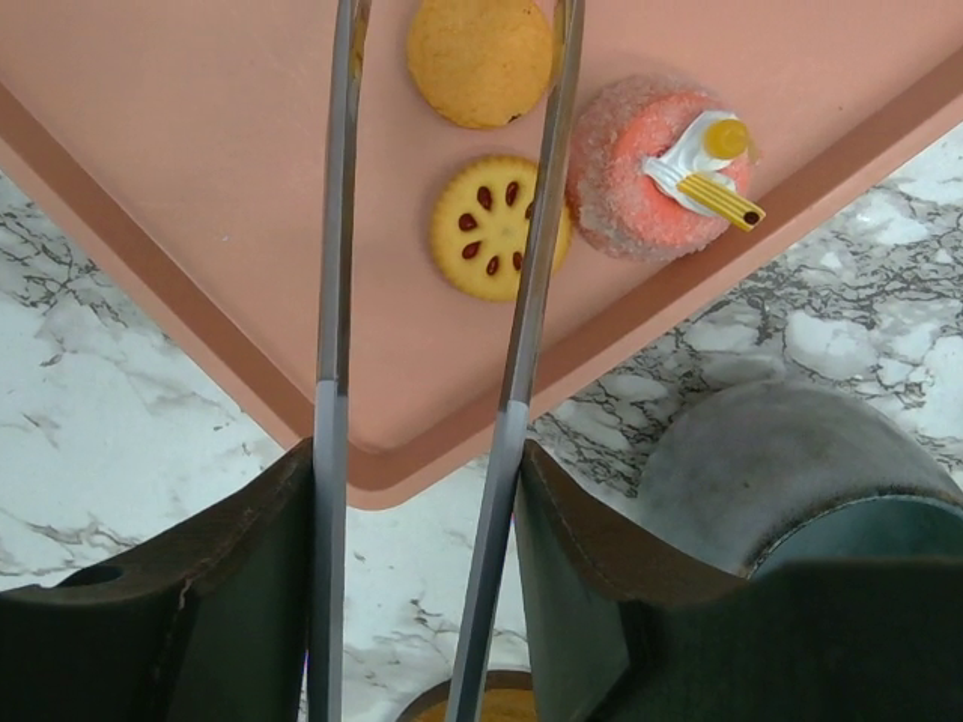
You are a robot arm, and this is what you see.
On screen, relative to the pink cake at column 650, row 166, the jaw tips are lower.
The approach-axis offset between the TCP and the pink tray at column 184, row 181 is 10.1 centimetres.
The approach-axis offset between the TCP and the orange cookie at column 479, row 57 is 11.0 centimetres.
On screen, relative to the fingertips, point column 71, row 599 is lower.
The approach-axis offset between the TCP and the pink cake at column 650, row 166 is 7.6 centimetres.
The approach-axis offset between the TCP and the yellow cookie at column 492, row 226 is 8.3 centimetres.
